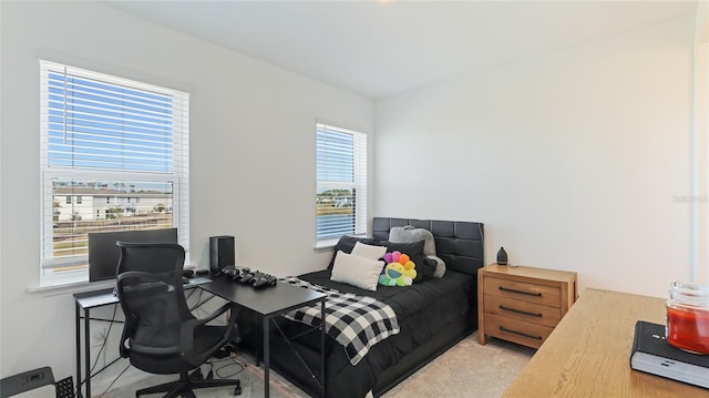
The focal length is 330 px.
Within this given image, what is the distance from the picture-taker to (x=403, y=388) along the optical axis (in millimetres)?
2295

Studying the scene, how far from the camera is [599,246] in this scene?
276 cm

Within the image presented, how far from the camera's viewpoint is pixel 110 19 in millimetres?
2297

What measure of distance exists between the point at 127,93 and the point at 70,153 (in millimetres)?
585

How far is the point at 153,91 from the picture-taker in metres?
2.57

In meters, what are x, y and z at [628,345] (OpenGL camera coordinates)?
(0.90, -0.48, -1.07)

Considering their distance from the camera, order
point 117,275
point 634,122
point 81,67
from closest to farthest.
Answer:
1. point 117,275
2. point 81,67
3. point 634,122

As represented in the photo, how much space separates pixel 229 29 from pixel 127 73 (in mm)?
819

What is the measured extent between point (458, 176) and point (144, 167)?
2982 millimetres

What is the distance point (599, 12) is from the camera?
2357 millimetres

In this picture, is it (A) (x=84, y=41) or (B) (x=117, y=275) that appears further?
(A) (x=84, y=41)

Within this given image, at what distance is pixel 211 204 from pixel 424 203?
2334 millimetres

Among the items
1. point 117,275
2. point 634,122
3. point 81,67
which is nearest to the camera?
point 117,275

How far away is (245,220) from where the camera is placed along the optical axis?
3049 mm

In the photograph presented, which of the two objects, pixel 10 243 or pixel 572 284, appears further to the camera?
pixel 572 284

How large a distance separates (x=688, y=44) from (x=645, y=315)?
91.5 inches

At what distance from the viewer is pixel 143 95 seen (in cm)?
253

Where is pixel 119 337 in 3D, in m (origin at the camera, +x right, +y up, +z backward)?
(-1.70, -1.00, -2.34)

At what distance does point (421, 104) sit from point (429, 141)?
0.46m

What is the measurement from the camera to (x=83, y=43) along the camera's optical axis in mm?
2197

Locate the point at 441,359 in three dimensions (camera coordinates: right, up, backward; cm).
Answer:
(72, -133, -269)

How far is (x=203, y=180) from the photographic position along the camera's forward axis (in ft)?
9.10

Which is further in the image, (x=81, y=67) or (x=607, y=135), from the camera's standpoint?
(x=607, y=135)
